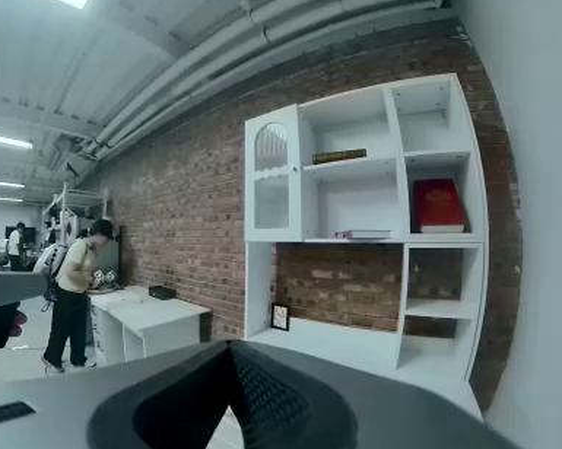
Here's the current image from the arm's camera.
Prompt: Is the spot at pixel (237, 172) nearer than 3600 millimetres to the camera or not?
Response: yep

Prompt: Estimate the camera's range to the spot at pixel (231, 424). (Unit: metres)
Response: Roughly 0.635 metres from the viewpoint.

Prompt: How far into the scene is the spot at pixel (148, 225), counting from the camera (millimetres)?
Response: Maybe 2037 millimetres.

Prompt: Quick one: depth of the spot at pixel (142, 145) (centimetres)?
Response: Roughly 224.4 centimetres.

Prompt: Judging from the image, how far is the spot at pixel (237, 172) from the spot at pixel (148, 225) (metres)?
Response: It's about 1.233 metres.

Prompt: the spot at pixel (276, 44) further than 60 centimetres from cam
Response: yep

